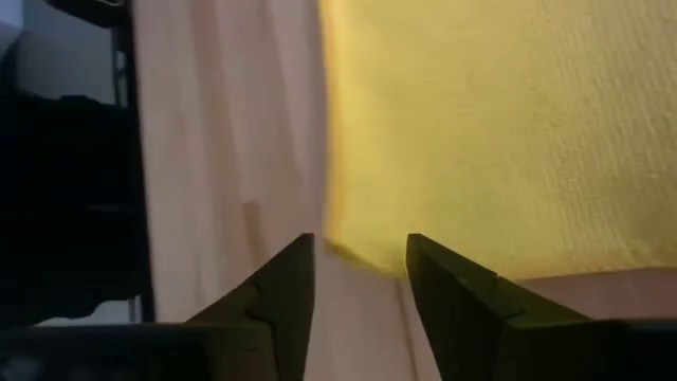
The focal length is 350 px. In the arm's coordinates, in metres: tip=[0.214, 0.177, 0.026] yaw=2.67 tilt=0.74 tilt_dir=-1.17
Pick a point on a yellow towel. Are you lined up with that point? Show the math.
Yellow towel: at (504, 98)
Where the gripper would land if lowered straight down: (413, 242)
Error right in the picture ≈ 0.035 m
Error up in the picture ≈ 0.052 m
Picture right, in the arm's axes = (cos(yaw), sin(yaw)) = (cos(2.67), sin(2.67)) = (-0.891, 0.454)
Picture up, in the arm's axes = (-sin(yaw), cos(yaw)) = (-0.454, -0.891)
Move = error right × picture right + error up × picture up = 0.035 × (-0.891, 0.454) + 0.052 × (-0.454, -0.891) = (-0.055, -0.030) m
New position = tip + move = (0.214, 0.177) + (-0.055, -0.030) = (0.159, 0.147) m
Distance to move = √((-0.055)² + (-0.030)²) = 0.063 m
Lined up (within 0.02 m)? 0.063 ≥ 0.02, so no
